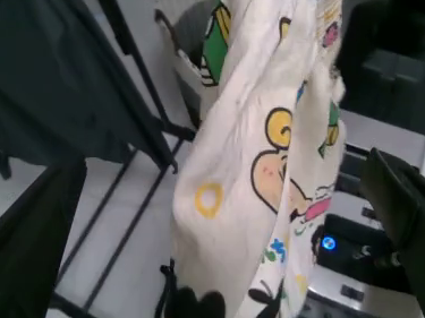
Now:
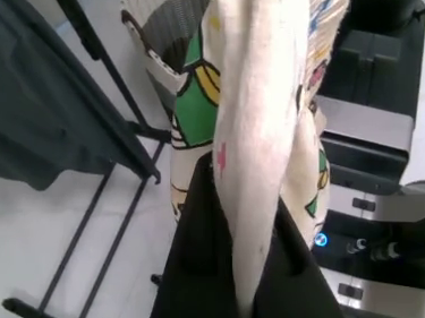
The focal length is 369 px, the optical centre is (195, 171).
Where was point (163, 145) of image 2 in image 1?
[182, 139]
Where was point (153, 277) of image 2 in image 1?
[162, 268]
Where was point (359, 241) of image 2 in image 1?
[365, 248]
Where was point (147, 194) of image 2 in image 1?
[165, 184]
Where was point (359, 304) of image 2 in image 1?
[359, 306]
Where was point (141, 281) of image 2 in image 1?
[149, 270]
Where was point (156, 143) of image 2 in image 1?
[176, 139]
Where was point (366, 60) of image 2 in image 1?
[388, 79]
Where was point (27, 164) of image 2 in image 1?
[55, 148]
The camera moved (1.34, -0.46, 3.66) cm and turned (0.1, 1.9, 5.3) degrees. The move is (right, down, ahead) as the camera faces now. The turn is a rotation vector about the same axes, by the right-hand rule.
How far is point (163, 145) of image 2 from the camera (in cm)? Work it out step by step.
In image 1: (182, 139)
Lens distortion: small
With the camera's turn undone = (182, 139) rotated by (-0.1, -1.9, -5.3) degrees = (167, 141)
Parallax in x = 167 − 163 = 4 px, too small to triangulate
Depth by eye ≈ 133.3 cm
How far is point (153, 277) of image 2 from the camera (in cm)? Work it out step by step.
In image 1: (162, 268)
Lens distortion: small
With the camera's turn undone = (162, 268) rotated by (-0.1, -1.9, -5.3) degrees = (159, 272)
Parallax in x = 159 − 153 = 6 px, too small to triangulate
Depth by eye ≈ 115.8 cm
